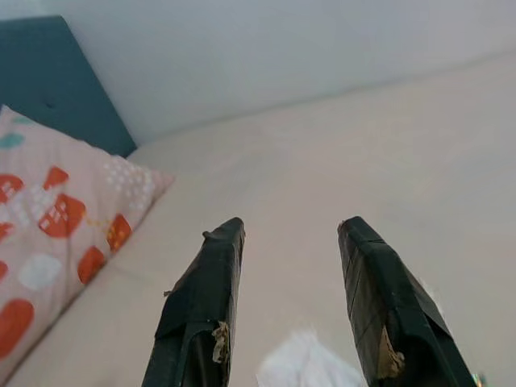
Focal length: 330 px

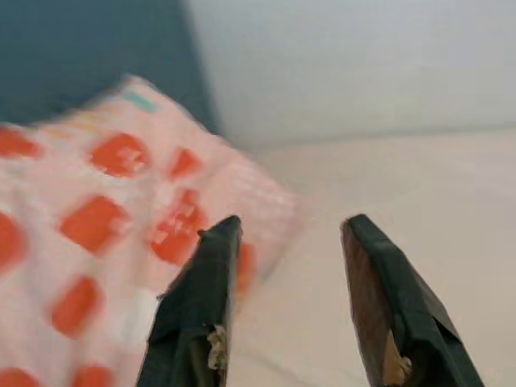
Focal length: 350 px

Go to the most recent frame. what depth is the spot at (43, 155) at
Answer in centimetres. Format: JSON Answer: {"answer_cm": 37.7}
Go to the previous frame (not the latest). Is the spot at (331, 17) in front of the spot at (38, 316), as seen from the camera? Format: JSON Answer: {"answer": false}
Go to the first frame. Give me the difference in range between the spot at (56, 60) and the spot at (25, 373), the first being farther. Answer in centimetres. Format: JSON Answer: {"answer_cm": 45.6}
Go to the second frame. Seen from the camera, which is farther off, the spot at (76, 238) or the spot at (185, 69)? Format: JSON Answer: {"answer": "spot at (185, 69)"}
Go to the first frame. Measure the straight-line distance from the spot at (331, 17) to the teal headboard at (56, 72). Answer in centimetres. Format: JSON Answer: {"answer_cm": 75.2}
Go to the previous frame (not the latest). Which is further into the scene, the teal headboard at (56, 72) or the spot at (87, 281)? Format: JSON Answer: {"answer": "teal headboard at (56, 72)"}
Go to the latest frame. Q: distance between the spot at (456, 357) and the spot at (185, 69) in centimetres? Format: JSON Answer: {"answer_cm": 85.1}
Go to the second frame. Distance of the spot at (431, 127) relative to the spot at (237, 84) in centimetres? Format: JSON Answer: {"answer_cm": 47.3}
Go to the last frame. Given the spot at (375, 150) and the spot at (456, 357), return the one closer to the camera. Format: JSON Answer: {"answer": "spot at (456, 357)"}
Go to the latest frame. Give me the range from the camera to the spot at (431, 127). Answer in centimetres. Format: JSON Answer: {"answer_cm": 79.0}
